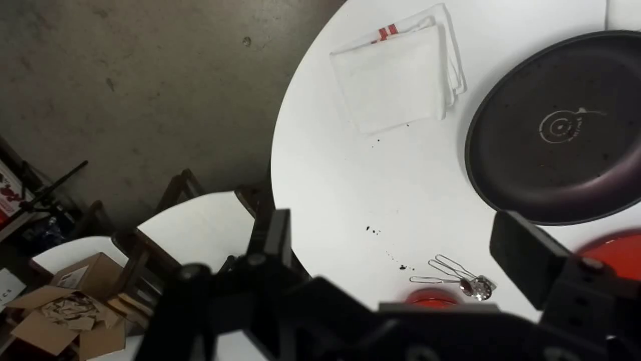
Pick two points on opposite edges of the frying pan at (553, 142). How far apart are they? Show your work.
Physical span ~ 28.4 cm
Edge pixels: (553, 45), (553, 224)
Span in the image = 224 - 45 = 179 px
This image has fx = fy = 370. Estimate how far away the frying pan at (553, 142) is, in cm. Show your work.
Depth = focal length * physical span / span in the image = 370 * 28.4 / 179 = 58.7 cm
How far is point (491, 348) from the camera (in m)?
0.085
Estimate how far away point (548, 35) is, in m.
0.526
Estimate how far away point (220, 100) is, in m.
1.442
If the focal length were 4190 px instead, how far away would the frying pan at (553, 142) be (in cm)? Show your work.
Depth = focal length * physical span / span in the image = 4190 * 28.4 / 179 = 664.8 cm
